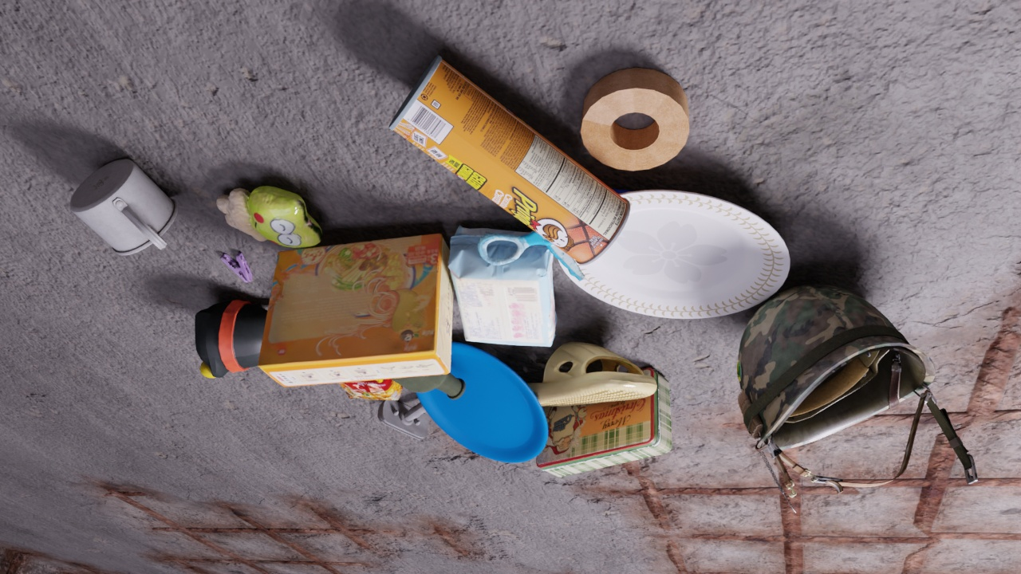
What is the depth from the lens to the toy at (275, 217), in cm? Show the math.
Edges: (216, 202), (320, 226)
True span across the line of sight ≈ 11.7 cm
Span in the image = √((320 - 216)² + (226 - 202)²) = 107 px
Focal length ≈ 730 px
Distance = focal length × true span / span in the image = 730 × 11.7 / 107 = 79.8 cm
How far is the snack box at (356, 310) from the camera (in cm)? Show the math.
Edges: (267, 310), (452, 310)
True span across the line of sight ≈ 20.5 cm
Span in the image = 452 - 267 = 185 px
Distance = focal length × true span / span in the image = 730 × 20.5 / 185 = 80.9 cm
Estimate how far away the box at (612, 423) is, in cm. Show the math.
Edges: (535, 459), (671, 429)
True span across the line of sight ≈ 19.6 cm
Span in the image = √((671 - 535)² + (459 - 429)²) = 139 px
Distance = focal length × true span / span in the image = 730 × 19.6 / 139 = 102.9 cm
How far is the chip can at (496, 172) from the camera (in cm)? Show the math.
Edges: (410, 91), (614, 237)
True span across the line of sight ≈ 22.4 cm
Span in the image = √((614 - 410)² + (237 - 91)²) = 251 px
Distance = focal length × true span / span in the image = 730 × 22.4 / 251 = 65.1 cm
